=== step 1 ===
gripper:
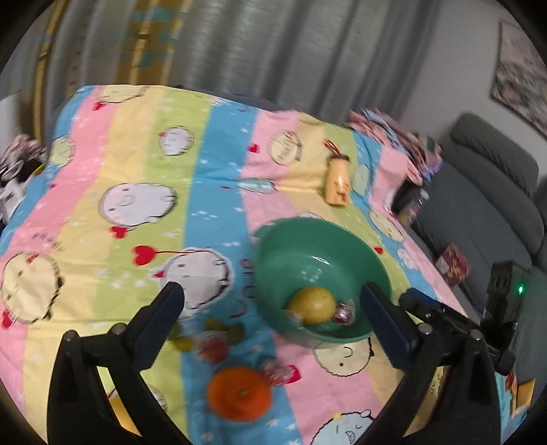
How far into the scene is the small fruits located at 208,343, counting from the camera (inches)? Approx. 7.5 inches.
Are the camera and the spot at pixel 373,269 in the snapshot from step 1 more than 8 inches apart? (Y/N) Y.
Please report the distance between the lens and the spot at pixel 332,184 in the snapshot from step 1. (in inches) Approx. 21.6 inches.
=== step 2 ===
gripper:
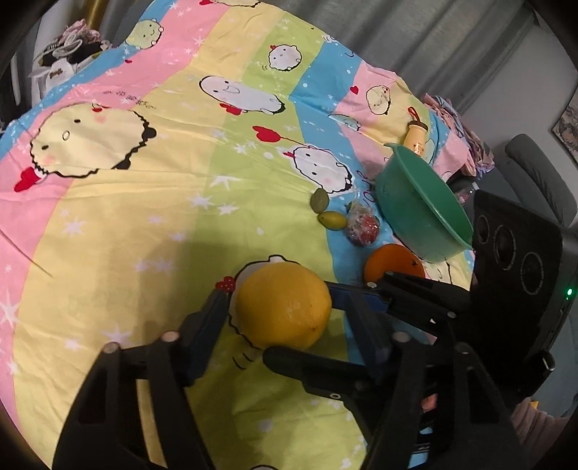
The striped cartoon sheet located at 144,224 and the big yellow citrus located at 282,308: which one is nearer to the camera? The big yellow citrus.
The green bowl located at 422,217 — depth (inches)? Approx. 9.3 inches.
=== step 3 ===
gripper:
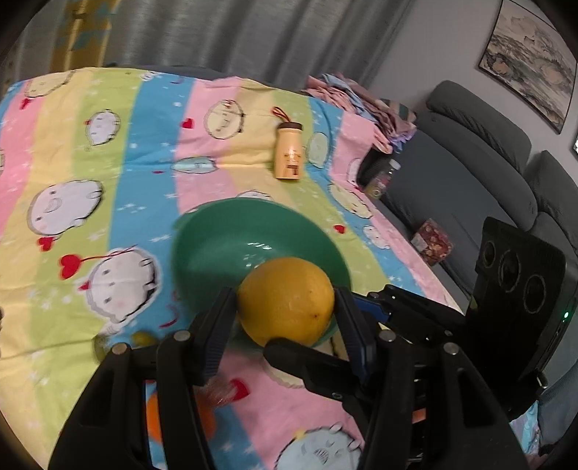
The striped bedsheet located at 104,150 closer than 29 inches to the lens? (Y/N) Y.
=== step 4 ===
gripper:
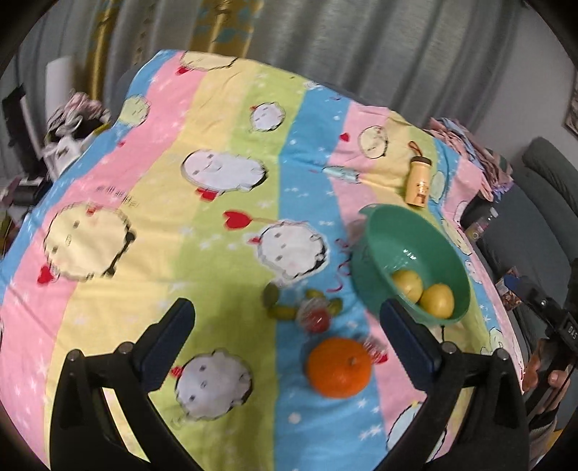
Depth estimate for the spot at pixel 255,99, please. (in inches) Approx. 17.1 inches.
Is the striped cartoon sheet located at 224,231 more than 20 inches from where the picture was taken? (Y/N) N.
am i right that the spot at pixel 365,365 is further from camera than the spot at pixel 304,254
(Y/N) N.
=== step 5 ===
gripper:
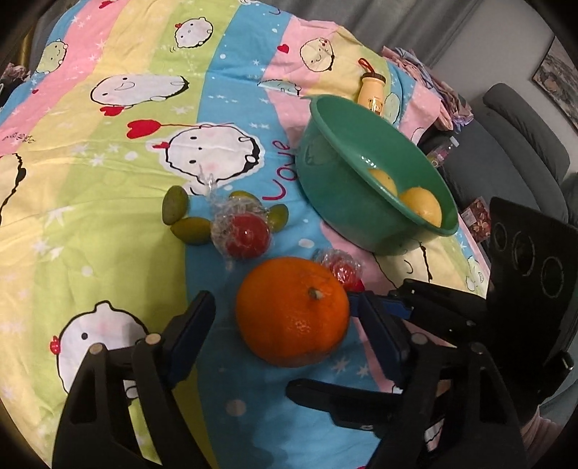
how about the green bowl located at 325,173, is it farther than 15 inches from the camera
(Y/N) N.
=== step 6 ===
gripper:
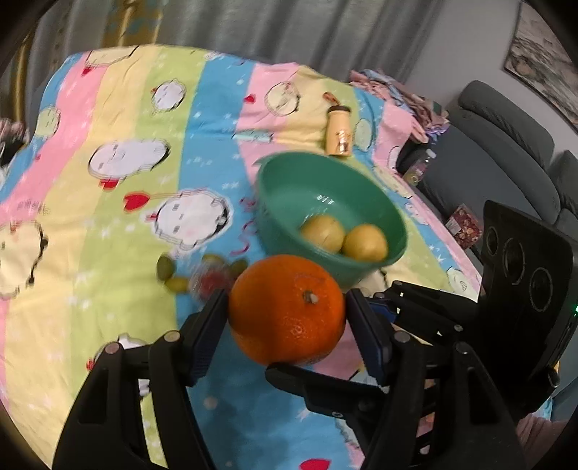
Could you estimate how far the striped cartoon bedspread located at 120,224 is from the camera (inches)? Approx. 8.6 inches.
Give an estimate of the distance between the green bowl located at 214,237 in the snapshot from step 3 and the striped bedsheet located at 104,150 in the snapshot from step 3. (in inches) Approx. 13.1 inches.
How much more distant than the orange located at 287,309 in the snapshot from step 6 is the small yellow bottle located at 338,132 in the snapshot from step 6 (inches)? Approx. 16.7 inches.
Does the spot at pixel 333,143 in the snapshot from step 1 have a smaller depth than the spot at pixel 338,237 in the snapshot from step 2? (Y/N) N.
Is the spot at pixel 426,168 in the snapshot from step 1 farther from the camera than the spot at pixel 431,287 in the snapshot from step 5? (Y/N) Y.
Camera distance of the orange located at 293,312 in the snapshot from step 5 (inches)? Approx. 3.8 inches.
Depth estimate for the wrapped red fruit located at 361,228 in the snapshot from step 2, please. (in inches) Approx. 8.2 inches.
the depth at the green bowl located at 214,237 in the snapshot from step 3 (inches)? Approx. 11.5 inches.
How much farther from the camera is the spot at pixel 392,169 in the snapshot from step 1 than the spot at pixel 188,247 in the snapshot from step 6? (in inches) 16.2 inches.
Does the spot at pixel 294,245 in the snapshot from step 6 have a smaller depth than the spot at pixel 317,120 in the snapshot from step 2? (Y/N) Y.
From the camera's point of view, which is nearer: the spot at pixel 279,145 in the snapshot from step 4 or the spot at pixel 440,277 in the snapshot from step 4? The spot at pixel 440,277 in the snapshot from step 4.
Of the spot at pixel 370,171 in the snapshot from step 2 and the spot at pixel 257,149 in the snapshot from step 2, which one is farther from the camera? The spot at pixel 370,171 in the snapshot from step 2.
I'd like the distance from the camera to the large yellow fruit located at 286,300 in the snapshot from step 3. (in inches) Approx. 3.9 inches.
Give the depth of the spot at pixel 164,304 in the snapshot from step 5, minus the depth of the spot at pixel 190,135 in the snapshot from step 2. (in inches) -3.7 inches.
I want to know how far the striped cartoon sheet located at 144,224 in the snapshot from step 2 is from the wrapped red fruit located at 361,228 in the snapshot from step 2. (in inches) Approx. 7.4 inches.
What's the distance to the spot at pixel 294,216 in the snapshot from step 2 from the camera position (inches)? Approx. 8.2 inches.
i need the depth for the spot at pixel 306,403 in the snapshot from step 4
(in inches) Approx. 6.7 inches.
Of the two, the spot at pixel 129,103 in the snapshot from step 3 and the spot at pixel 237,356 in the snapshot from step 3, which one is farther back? The spot at pixel 129,103 in the snapshot from step 3.
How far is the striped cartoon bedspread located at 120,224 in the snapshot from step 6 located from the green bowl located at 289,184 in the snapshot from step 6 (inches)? Approx. 9.9 inches.
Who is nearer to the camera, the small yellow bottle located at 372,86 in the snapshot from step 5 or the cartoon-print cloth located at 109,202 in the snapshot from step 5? The cartoon-print cloth.
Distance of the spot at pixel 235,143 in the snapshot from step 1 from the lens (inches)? Approx. 18.8 inches.
